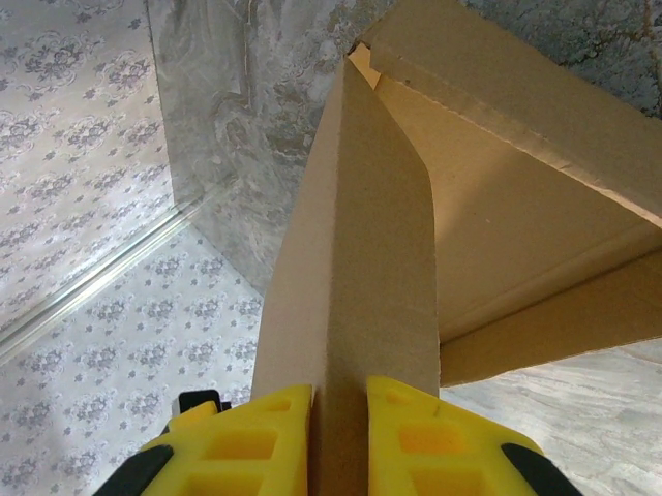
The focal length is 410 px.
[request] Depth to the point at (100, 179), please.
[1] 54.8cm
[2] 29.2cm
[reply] 1
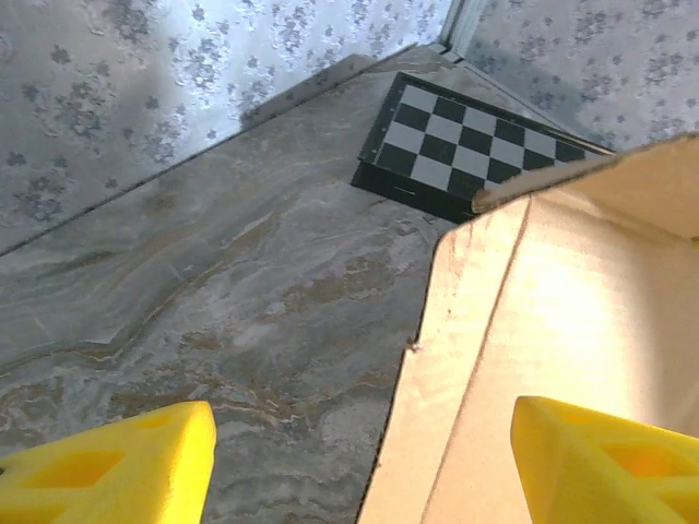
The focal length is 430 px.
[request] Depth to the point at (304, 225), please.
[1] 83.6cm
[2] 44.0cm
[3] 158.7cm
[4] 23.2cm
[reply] 2
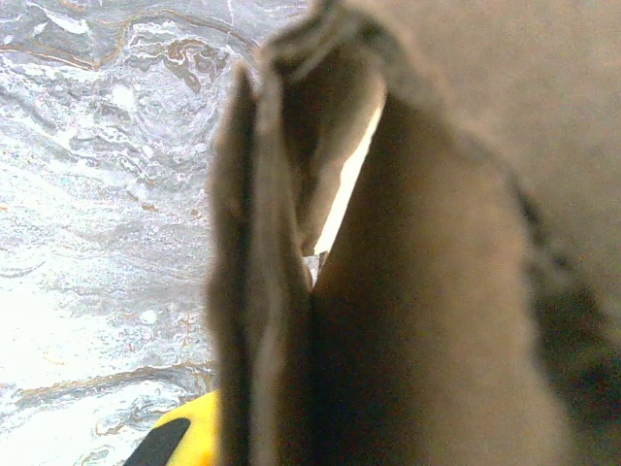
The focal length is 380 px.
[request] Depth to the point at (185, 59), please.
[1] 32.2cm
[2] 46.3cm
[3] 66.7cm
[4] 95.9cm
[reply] 1
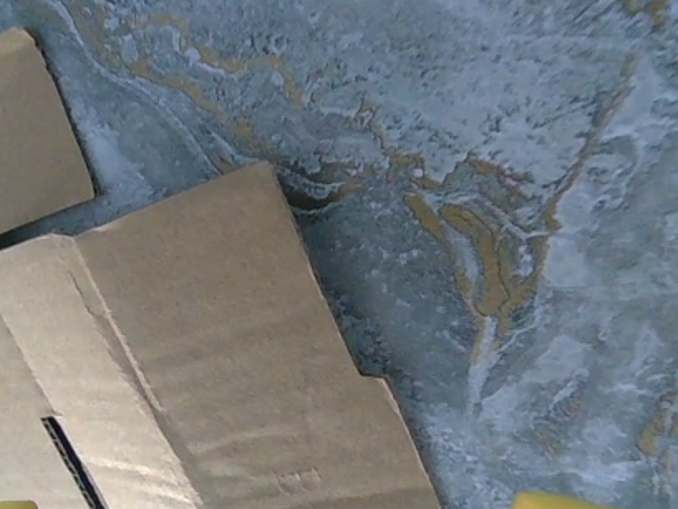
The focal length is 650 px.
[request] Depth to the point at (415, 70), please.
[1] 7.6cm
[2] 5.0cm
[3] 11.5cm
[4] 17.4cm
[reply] 3
